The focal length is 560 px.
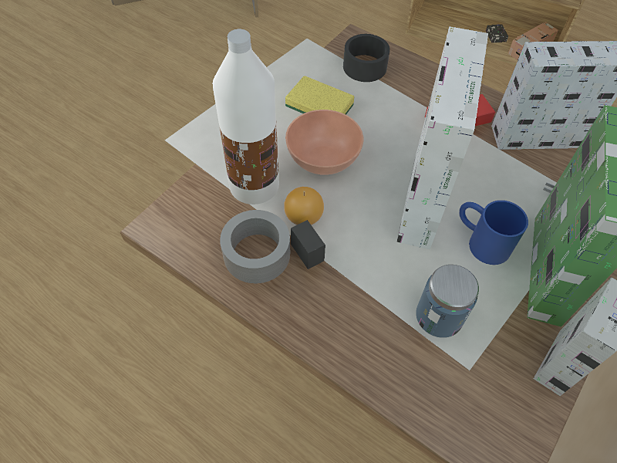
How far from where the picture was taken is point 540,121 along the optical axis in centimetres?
98.8

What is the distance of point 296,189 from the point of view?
3.007 feet

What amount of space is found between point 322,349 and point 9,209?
5.003 ft

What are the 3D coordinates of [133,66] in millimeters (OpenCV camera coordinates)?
(-724, -683, 2320)

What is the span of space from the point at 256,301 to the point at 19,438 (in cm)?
103.7

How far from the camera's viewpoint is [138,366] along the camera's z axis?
161.2 centimetres

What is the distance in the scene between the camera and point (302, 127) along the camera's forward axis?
102.5cm

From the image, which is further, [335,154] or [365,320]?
[335,154]

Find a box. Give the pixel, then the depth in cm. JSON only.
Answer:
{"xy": [444, 135], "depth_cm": 70.9}

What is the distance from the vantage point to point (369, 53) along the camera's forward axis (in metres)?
1.184

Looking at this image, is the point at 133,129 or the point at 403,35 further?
the point at 403,35

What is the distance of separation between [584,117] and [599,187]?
1.178ft

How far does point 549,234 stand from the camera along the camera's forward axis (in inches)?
33.35

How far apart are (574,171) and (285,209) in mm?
436

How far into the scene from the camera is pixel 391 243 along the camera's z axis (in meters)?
0.928

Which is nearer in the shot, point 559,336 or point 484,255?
point 559,336

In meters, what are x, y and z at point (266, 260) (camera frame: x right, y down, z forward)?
(-0.064, 0.044, 0.851)

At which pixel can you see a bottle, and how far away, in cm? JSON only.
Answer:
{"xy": [247, 121], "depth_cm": 80.2}

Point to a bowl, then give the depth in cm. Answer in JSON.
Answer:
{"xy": [324, 141], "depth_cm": 104.3}

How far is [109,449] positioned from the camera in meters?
1.484
